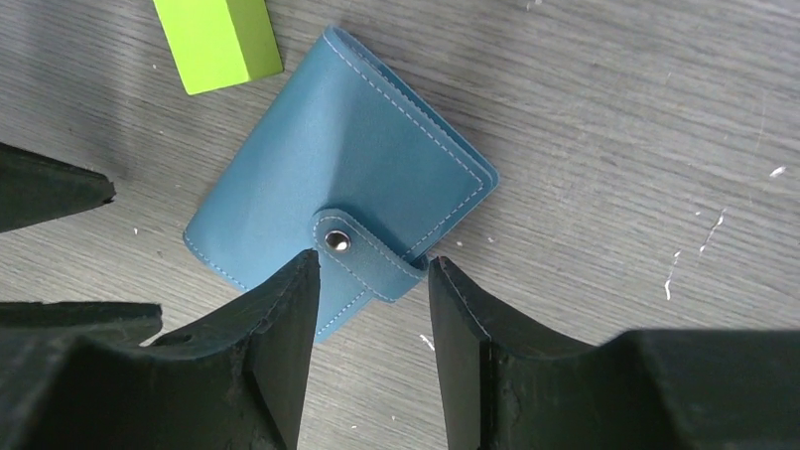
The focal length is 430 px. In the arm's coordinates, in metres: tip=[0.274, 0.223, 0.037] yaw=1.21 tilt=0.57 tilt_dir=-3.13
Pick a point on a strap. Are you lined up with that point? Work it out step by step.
Strap: pixel (370, 261)
Spot straight below the gripper: (376, 255)
Error right in the picture ≈ -0.002 m
Error up in the picture ≈ -0.003 m
Picture right, in the arm's axes = (cos(yaw), sin(yaw)) = (cos(1.21), sin(1.21)) = (0.353, 0.936)
Picture up, in the arm's axes = (-sin(yaw), cos(yaw)) = (-0.936, 0.353)
Move = error right × picture right + error up × picture up = -0.002 × (0.353, 0.936) + (-0.003) × (-0.936, 0.353) = (0.002, -0.003) m
New position = tip + move = (0.274, 0.223) + (0.002, -0.003) = (0.276, 0.220) m
Distance to move = √(0.002² + (-0.003)²) = 0.004 m
Lined up (within 0.02 m)? 0.004 < 0.02, so yes
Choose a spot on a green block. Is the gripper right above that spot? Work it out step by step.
Green block: pixel (211, 28)
Spot straight below the gripper: (376, 255)
Error right in the picture ≈ -0.050 m
Error up in the picture ≈ 0.075 m
Picture right, in the arm's axes = (cos(yaw), sin(yaw)) = (cos(1.21), sin(1.21)) = (0.353, 0.936)
Picture up, in the arm's axes = (-sin(yaw), cos(yaw)) = (-0.936, 0.353)
Move = error right × picture right + error up × picture up = -0.050 × (0.353, 0.936) + 0.075 × (-0.936, 0.353) = (-0.088, -0.020) m
New position = tip + move = (0.274, 0.223) + (-0.088, -0.020) = (0.186, 0.203) m
Distance to move = √((-0.088)² + (-0.020)²) = 0.090 m
Lined up (within 0.02 m)? 0.090 ≥ 0.02, so no
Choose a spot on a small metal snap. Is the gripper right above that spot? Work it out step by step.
Small metal snap: pixel (335, 239)
Spot straight below the gripper: (376, 255)
Error right in the picture ≈ -0.015 m
Error up in the picture ≈ 0.005 m
Picture right, in the arm's axes = (cos(yaw), sin(yaw)) = (cos(1.21), sin(1.21)) = (0.353, 0.936)
Picture up, in the arm's axes = (-sin(yaw), cos(yaw)) = (-0.936, 0.353)
Move = error right × picture right + error up × picture up = -0.015 × (0.353, 0.936) + 0.005 × (-0.936, 0.353) = (-0.010, -0.012) m
New position = tip + move = (0.274, 0.223) + (-0.010, -0.012) = (0.264, 0.211) m
Distance to move = √((-0.010)² + (-0.012)²) = 0.016 m
Lined up (within 0.02 m)? 0.016 < 0.02, so yes
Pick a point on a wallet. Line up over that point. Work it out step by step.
Wallet: pixel (345, 193)
Spot straight below the gripper: (376, 255)
Error right in the picture ≈ -0.010 m
Error up in the picture ≈ 0.022 m
Picture right, in the arm's axes = (cos(yaw), sin(yaw)) = (cos(1.21), sin(1.21)) = (0.353, 0.936)
Picture up, in the arm's axes = (-sin(yaw), cos(yaw)) = (-0.936, 0.353)
Move = error right × picture right + error up × picture up = -0.010 × (0.353, 0.936) + 0.022 × (-0.936, 0.353) = (-0.024, -0.002) m
New position = tip + move = (0.274, 0.223) + (-0.024, -0.002) = (0.250, 0.221) m
Distance to move = √((-0.024)² + (-0.002)²) = 0.024 m
Already lined up (within 0.02 m)? 0.024 ≥ 0.02, so no
